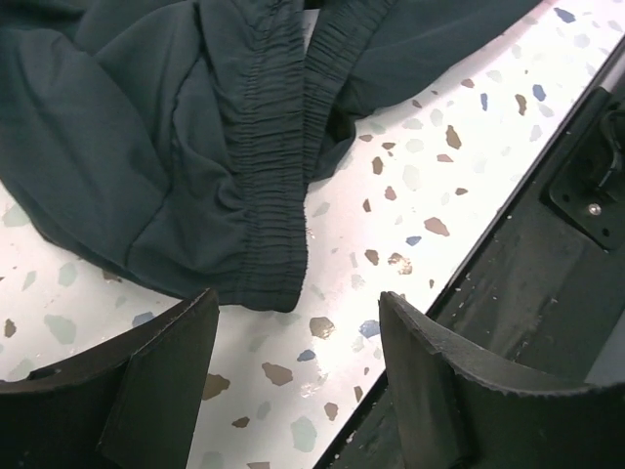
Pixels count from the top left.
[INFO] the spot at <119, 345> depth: 8.9 centimetres.
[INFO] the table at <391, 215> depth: 27.6 centimetres.
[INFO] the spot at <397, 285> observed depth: 26.6 centimetres.
